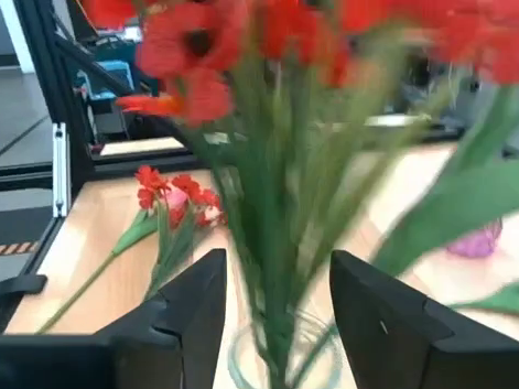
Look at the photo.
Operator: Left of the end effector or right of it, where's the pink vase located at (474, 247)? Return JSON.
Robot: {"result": "right"}
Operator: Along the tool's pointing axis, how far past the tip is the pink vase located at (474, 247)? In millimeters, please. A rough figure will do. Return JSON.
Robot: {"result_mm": 253}
